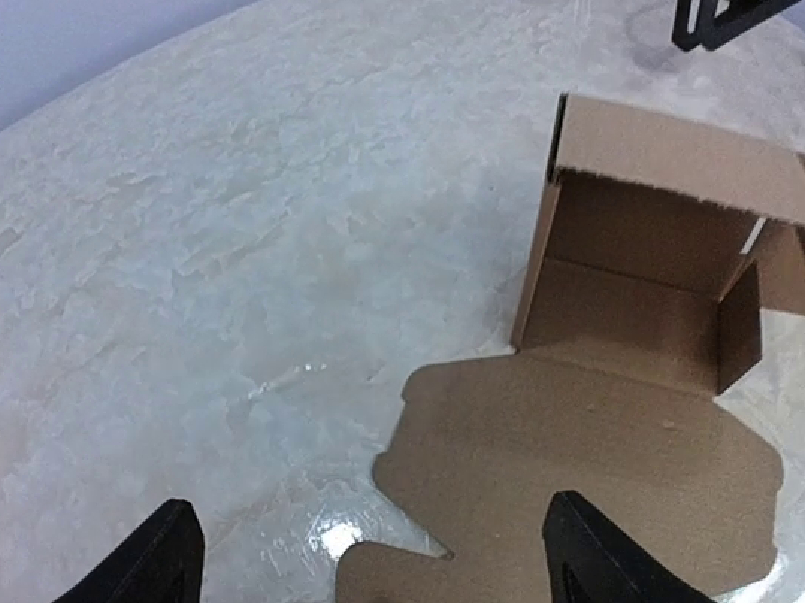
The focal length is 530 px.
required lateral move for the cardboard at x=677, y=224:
right
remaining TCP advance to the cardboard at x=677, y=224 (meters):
0.14
